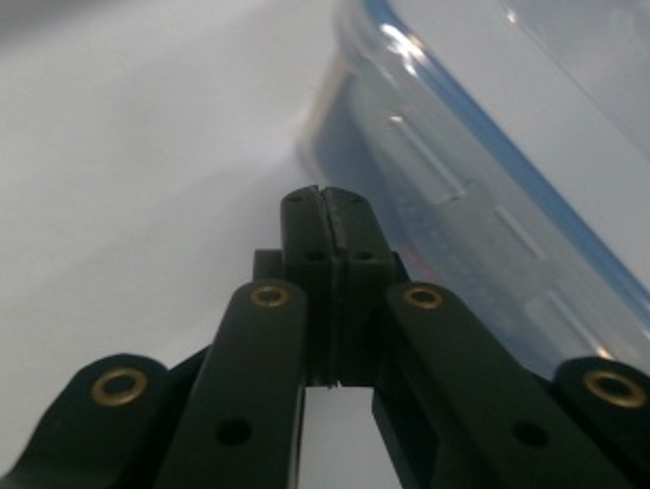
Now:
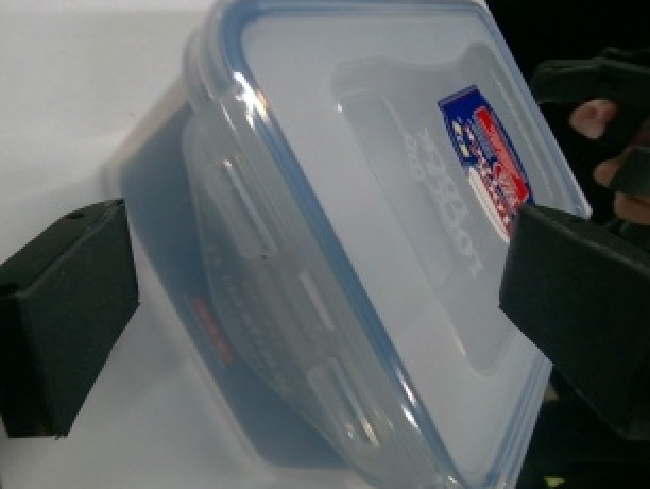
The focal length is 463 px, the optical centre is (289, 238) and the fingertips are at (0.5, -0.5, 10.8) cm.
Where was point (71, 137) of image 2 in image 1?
[265, 126]
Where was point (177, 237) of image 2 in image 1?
[376, 192]
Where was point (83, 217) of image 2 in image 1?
[304, 200]
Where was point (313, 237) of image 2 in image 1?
[502, 169]
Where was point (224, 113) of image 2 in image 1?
[382, 71]
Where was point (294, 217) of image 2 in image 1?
[477, 154]
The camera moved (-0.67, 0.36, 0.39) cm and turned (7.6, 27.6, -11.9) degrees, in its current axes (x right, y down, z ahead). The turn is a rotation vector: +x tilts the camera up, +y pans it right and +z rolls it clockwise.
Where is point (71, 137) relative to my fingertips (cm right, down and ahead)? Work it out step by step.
In image 1: (265, 126)
Lens distortion: small, but there's too little parallax to triangulate reliably
Depth: about 13.0 cm
Right of the camera = (x - centre x) * depth / focal length = (71 - 289) * 13.0 / 463 = -6.1 cm
Down from the camera = (y - centre y) * depth / focal length = (137 - 238) * 13.0 / 463 = -2.8 cm
Offset = (right, down, depth) - fingertips = (-6.1, -2.8, 13.0) - (0.5, -0.5, 10.8) = (-6.6, -2.3, 2.2) cm
Is that point where the fingertips would close? no
